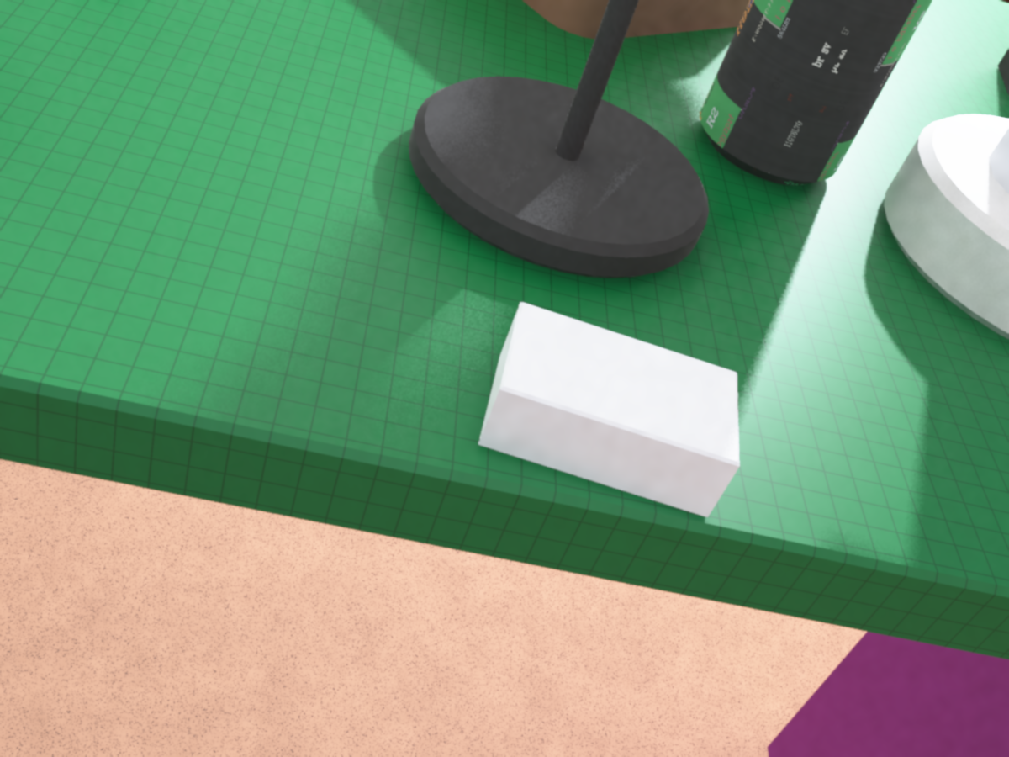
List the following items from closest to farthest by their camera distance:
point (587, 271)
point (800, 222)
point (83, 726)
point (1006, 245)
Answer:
point (587, 271) < point (1006, 245) < point (800, 222) < point (83, 726)

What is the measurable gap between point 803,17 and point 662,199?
3.57 inches

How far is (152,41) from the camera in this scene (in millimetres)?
388

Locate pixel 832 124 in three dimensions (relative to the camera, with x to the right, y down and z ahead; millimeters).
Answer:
(126, -98, 422)

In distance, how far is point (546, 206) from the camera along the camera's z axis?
1.164 feet

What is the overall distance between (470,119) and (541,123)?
1.12 inches

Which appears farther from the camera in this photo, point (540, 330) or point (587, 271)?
point (587, 271)

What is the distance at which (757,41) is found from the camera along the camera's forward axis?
41.6 cm

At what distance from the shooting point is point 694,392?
0.292 m

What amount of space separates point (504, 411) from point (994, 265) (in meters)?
0.218

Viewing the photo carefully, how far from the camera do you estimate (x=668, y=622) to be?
4.928ft

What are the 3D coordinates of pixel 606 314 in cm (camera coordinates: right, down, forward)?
(3.2, -2.0, 34.5)

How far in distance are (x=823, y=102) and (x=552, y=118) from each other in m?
0.105

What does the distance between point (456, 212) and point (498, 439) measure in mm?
100

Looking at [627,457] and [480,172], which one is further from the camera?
[480,172]

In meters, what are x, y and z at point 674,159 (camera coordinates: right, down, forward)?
(0.063, -0.081, 0.404)

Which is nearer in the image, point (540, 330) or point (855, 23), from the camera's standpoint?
point (540, 330)

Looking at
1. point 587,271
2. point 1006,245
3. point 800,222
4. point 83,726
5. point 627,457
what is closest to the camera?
point 627,457

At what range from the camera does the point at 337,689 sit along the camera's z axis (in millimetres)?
1286

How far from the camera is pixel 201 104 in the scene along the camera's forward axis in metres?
0.367

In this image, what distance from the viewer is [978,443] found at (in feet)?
1.151

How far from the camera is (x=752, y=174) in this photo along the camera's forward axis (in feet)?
1.456
